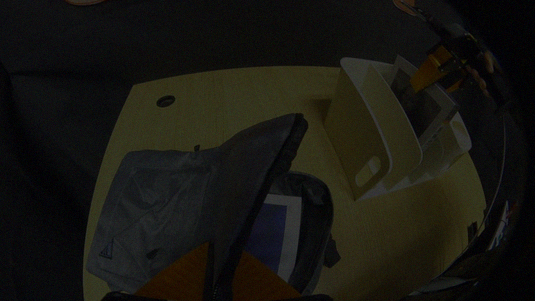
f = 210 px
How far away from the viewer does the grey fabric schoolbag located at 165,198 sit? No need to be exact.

~12 inches

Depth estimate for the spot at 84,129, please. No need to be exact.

~19 inches

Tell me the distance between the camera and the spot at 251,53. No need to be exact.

~22 inches

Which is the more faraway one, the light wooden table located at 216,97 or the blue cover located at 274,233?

The light wooden table

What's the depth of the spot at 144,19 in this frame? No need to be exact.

~13 inches

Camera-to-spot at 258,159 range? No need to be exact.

~5 inches

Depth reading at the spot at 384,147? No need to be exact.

~11 inches

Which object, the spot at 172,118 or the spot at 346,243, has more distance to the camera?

The spot at 172,118

